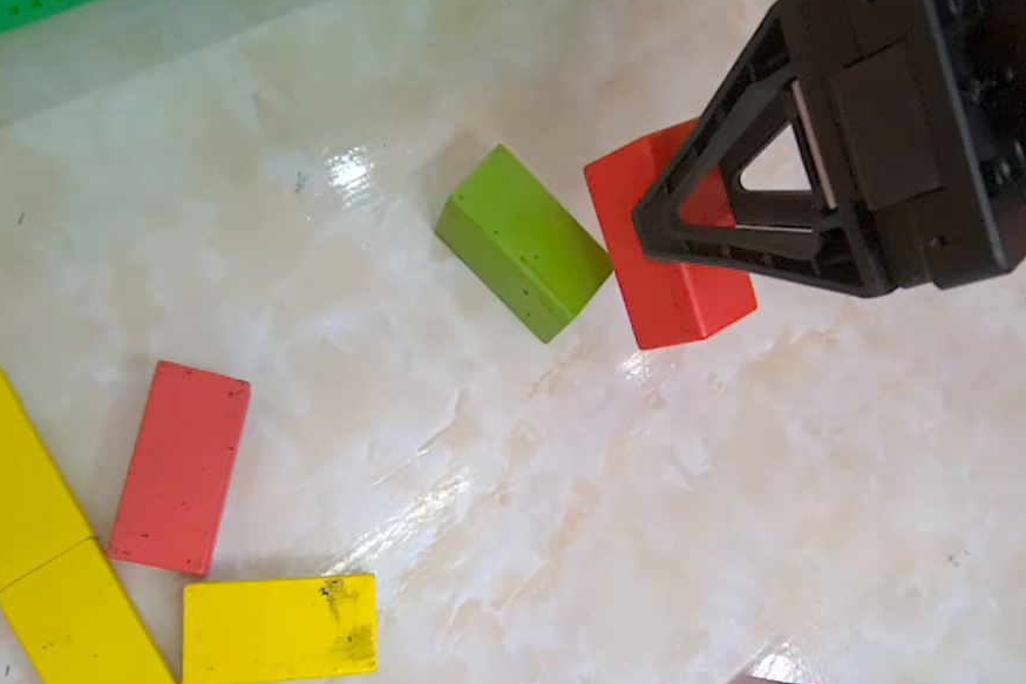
<question>Figure out the length of the yellow block at x=279, y=630. Measure in centimetres.</question>
<answer>Best guess, 5.9 cm.</answer>
